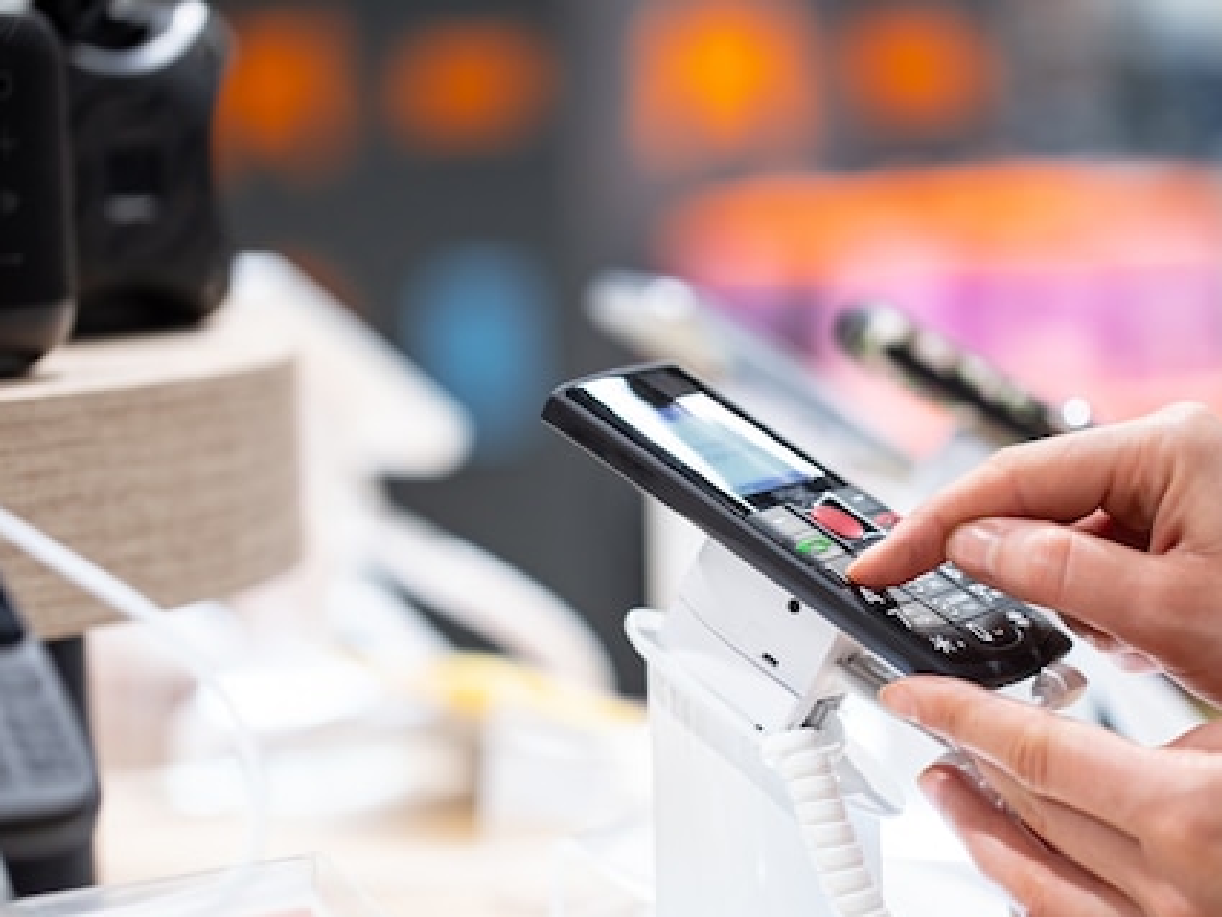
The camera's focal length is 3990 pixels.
[INFO] farther one between the phone keypad at (915, 599) and the point at (116, 265): The point at (116, 265).
[INFO] line length the point at (326, 915) to the phone keypad at (915, 599): 6 inches.
[INFO] the black phone at (797, 524) depth from viewpoint: 33 inches.
